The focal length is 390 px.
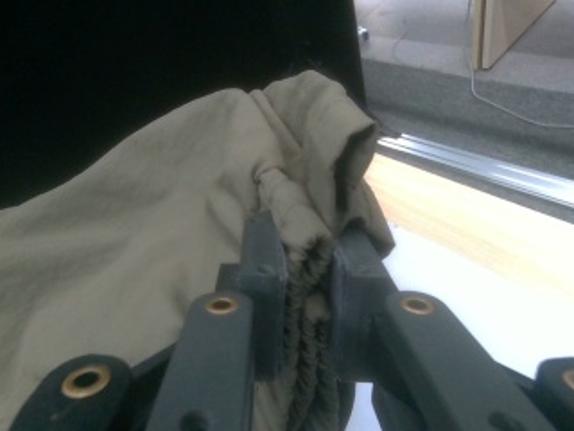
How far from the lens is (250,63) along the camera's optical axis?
137.1cm

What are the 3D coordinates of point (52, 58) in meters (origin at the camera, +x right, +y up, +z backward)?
(-0.593, 0.398, -0.945)

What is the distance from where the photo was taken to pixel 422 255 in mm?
391

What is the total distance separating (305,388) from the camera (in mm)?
87

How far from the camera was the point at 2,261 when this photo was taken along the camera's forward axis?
0.633 feet

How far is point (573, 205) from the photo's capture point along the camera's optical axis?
3.543 feet

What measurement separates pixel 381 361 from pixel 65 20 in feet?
3.779

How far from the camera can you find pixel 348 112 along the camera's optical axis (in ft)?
0.330

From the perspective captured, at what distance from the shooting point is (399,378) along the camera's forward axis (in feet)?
0.210

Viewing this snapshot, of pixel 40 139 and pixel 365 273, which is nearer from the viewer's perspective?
pixel 365 273

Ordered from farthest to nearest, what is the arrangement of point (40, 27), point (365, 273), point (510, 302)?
point (40, 27)
point (510, 302)
point (365, 273)

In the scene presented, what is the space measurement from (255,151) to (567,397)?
0.285 feet

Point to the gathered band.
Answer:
(305, 297)

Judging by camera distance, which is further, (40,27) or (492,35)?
(492,35)

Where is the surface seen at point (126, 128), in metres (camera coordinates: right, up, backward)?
(-0.488, 0.264, -1.152)

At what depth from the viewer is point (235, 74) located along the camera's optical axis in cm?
135.3

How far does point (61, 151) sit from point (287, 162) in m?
1.133

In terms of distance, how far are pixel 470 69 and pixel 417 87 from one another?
217mm
